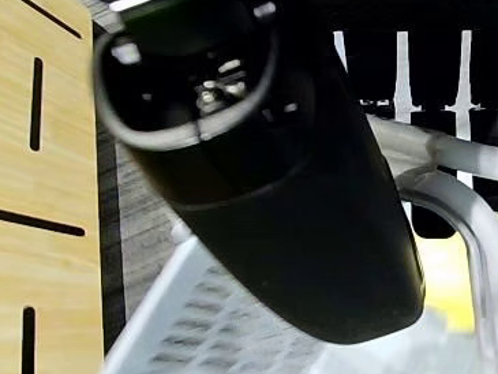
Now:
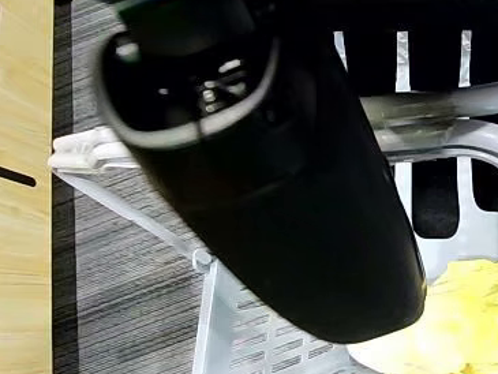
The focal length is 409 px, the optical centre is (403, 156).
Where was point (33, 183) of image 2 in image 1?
[82, 233]
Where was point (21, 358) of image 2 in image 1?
out of view
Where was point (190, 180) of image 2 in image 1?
on the gripper
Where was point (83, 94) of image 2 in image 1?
hidden
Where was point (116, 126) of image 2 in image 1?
on the gripper
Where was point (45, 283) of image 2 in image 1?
[97, 332]
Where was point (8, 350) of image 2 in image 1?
out of view
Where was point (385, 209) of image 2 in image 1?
on the gripper
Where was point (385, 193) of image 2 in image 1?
on the gripper
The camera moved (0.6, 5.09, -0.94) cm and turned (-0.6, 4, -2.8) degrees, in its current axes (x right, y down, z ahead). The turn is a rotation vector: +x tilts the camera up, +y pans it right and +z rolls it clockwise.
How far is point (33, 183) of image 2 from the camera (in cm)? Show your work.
Same point in image 1: (82, 233)
Lens distortion: small
Corrected for the turn = (82, 233) rotated by (0.6, -4, 2.8) degrees = (30, 216)
Parallax in y = 216 − 183 = 33 px
Pixels from centre = 216 − 156 = 60 px
Depth = (focal length × move down − pixels from centre × move ahead) ÷ parallax = (409 × 5.09 − 60 × (-0.94)) ÷ 33 = (2081.81 − (-56.4)) ÷ 33 = 2138.21 ÷ 33 = 64.8 cm
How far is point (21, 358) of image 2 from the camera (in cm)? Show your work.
Same point in image 1: out of view, so can't triangulate
Depth ≈ 52.6 cm
